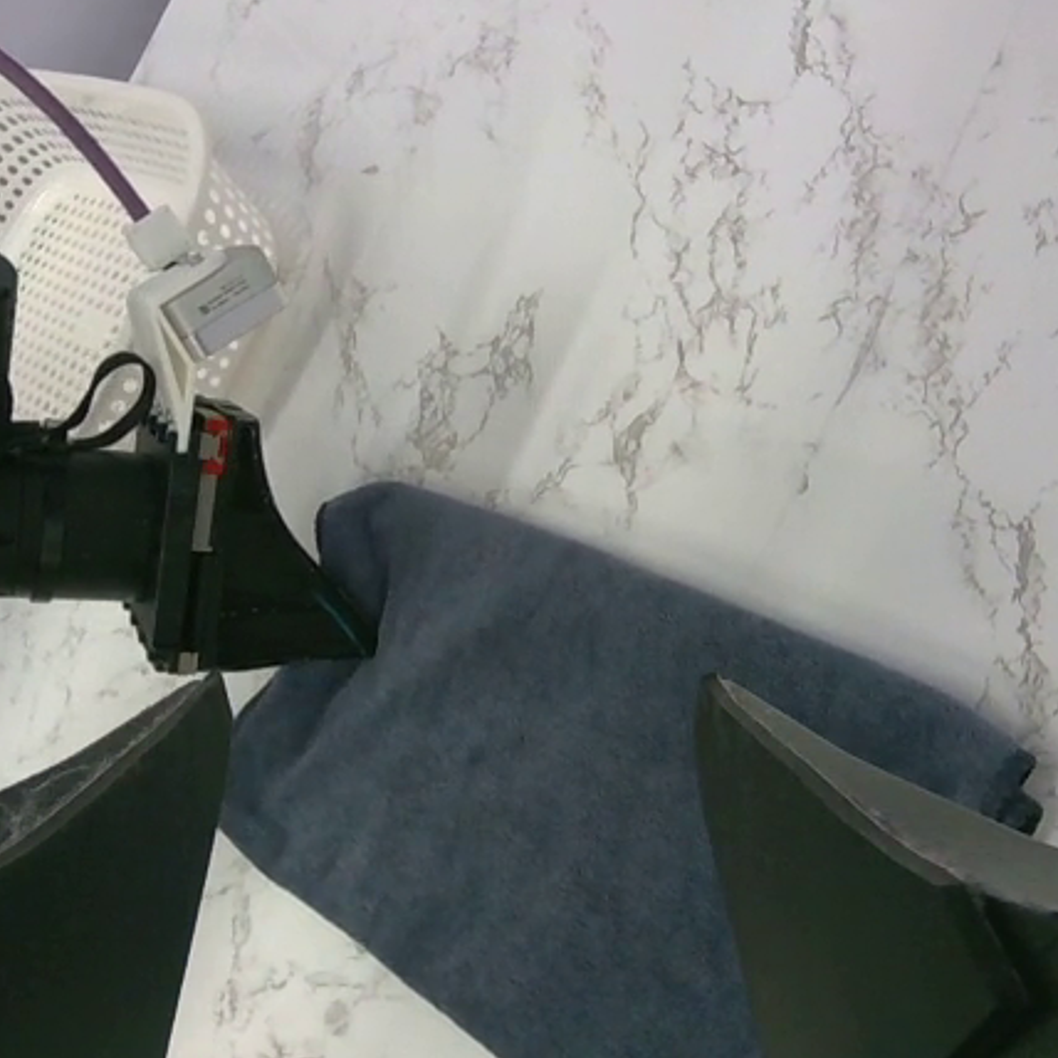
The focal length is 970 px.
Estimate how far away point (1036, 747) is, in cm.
28.8
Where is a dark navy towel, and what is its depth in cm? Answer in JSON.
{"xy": [478, 797], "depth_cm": 37.0}
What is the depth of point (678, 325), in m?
0.396
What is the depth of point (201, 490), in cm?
34.5
